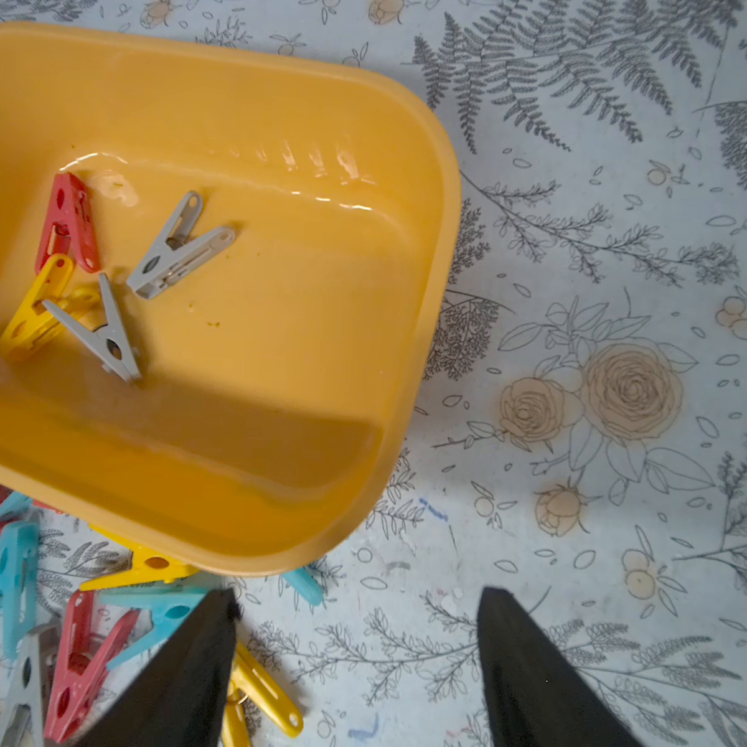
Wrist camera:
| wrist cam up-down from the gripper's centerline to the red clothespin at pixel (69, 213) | 0.060 m up. |
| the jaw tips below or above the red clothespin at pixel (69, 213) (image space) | Below. |
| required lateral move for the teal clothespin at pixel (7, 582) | Left. |
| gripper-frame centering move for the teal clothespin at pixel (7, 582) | 0.165 m to the left, then 0.082 m down. |
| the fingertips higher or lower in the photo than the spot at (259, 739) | Higher. |
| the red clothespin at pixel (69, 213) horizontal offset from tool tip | 0.153 m to the left. |
